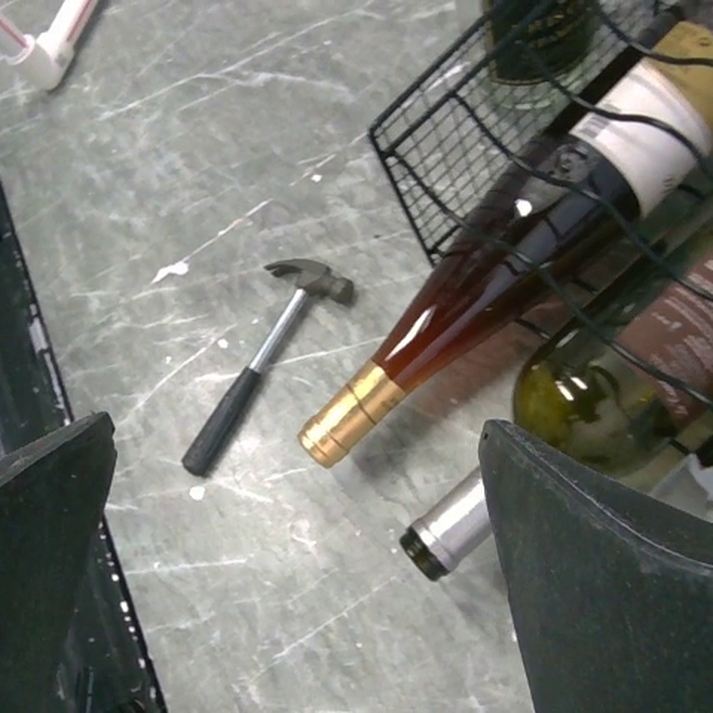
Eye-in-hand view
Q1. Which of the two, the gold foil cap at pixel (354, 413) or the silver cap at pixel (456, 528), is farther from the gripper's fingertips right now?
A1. gold foil cap

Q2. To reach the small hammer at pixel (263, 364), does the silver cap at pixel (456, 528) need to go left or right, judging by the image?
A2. left

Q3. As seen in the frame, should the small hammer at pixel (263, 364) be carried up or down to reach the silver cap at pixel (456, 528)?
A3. down

